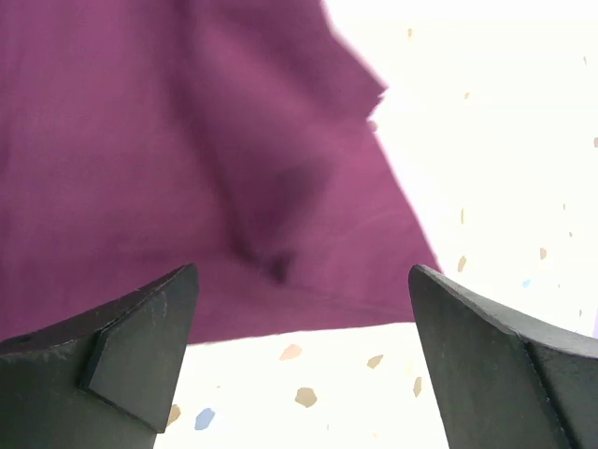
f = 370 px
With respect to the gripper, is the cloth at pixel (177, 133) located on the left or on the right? left
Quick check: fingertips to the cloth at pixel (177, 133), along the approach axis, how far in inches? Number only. 2.5
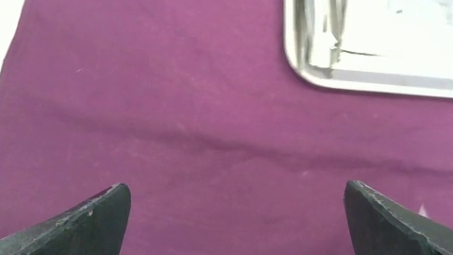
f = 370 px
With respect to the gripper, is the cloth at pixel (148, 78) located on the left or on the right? left
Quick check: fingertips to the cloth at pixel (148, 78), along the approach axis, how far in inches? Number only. 5.0
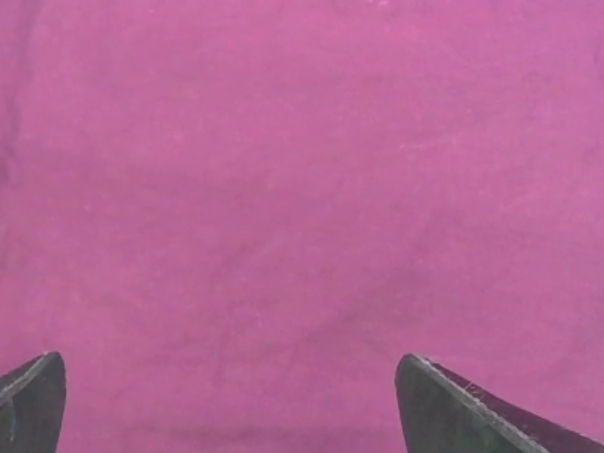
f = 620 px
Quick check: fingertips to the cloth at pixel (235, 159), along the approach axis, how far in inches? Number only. 6.3
